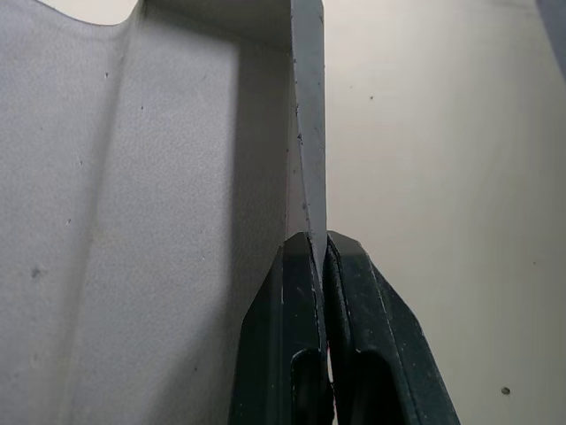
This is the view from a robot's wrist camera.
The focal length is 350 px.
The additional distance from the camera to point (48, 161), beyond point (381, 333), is 2.1 inches.
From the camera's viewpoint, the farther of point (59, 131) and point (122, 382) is point (59, 131).
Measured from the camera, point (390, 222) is 5.0 inches away.
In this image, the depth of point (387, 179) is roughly 5.2 inches.
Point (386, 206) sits 5.1 inches from the camera.
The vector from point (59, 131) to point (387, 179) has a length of 4.7 inches.
